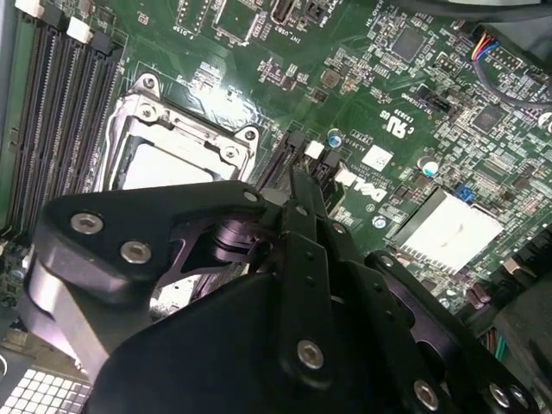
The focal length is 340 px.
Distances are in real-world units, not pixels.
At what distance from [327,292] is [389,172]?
124 millimetres

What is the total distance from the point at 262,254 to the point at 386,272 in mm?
43

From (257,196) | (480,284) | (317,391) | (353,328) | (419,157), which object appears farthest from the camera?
(480,284)

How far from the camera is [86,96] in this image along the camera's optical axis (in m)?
0.170

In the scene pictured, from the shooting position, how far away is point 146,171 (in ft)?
0.608

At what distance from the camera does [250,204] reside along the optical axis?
11.8 centimetres

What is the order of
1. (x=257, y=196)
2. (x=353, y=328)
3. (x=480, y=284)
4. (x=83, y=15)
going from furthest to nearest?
(x=480, y=284) → (x=83, y=15) → (x=257, y=196) → (x=353, y=328)

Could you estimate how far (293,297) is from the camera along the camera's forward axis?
0.254ft

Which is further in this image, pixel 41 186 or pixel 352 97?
pixel 41 186

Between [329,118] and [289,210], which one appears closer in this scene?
[289,210]

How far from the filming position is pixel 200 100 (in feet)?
0.563

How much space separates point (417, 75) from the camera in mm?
164

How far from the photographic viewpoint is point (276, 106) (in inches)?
6.80

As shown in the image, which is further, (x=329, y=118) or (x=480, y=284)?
(x=480, y=284)

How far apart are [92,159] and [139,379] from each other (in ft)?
0.546

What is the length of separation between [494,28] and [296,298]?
6.15 inches

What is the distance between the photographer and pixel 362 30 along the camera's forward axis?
0.154m

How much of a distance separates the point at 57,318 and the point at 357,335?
6.9 cm

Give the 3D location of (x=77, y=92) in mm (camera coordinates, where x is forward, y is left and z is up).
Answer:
(169, 99, 56)

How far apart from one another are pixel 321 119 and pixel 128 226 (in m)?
0.123

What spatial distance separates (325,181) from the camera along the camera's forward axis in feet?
0.610

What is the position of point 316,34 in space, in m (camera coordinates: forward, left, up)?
(0.155, -0.019, 0.078)

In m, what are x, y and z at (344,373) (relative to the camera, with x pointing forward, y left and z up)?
(0.072, -0.015, -0.036)
